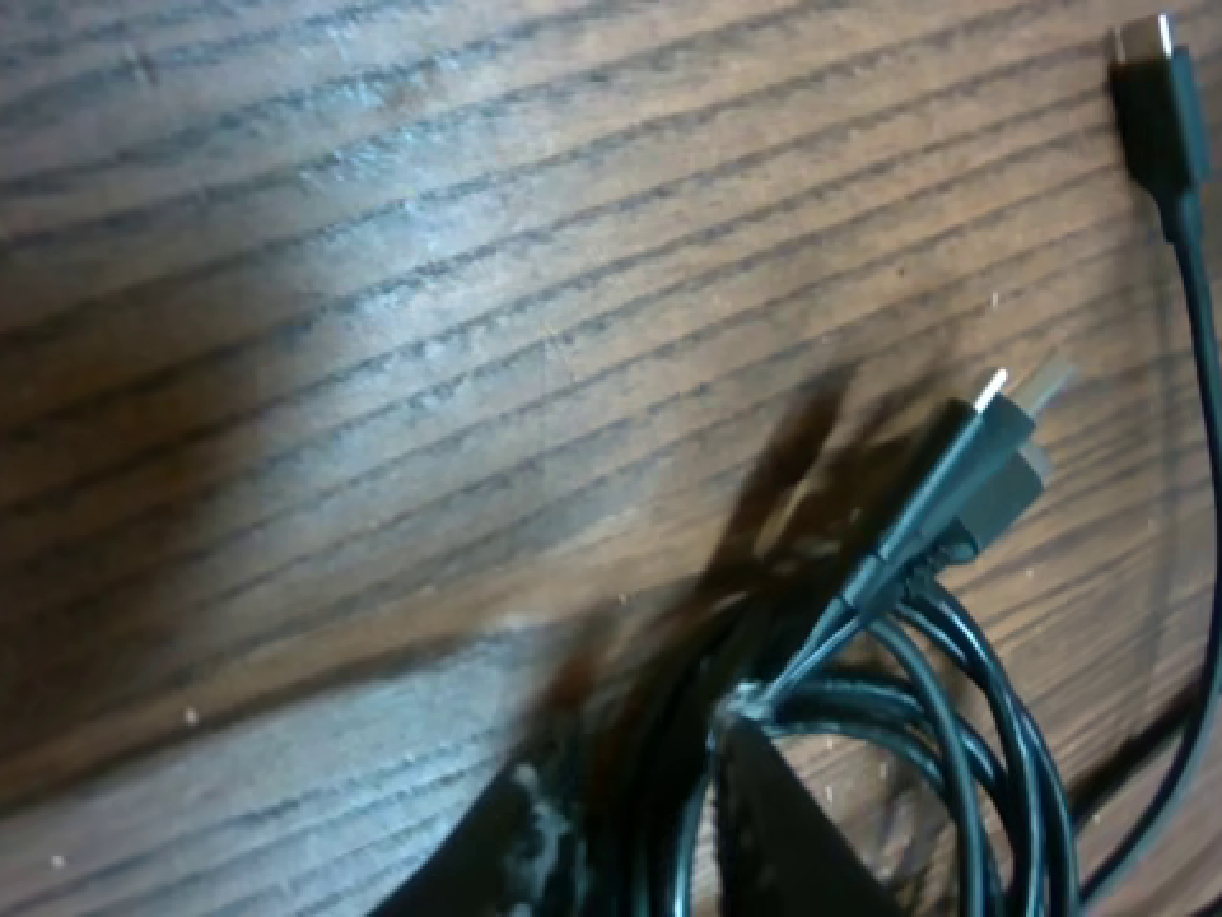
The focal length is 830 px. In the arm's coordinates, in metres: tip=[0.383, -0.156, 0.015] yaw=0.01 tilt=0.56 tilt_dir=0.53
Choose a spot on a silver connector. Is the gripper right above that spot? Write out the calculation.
Silver connector: at (1144, 42)
Where the gripper would land: (571, 670)
Error right in the picture ≈ 0.112 m
Error up in the picture ≈ 0.098 m
Picture right, in the arm's axes = (cos(yaw), sin(yaw)) = (cos(0.01), sin(0.01)) = (1.000, 0.010)
Picture up, in the arm's axes = (-sin(yaw), cos(yaw)) = (-0.010, 1.000)
Move = error right × picture right + error up × picture up = 0.112 × (1.000, 0.010) + 0.098 × (-0.010, 1.000) = (0.111, 0.099) m
Goal = tip + move = (0.383, -0.156) + (0.111, 0.099) = (0.494, -0.057) m
Distance to move = √(0.111² + 0.099²) = 0.149 m
Lined up (within 0.02 m)? 0.149 ≥ 0.02, so no
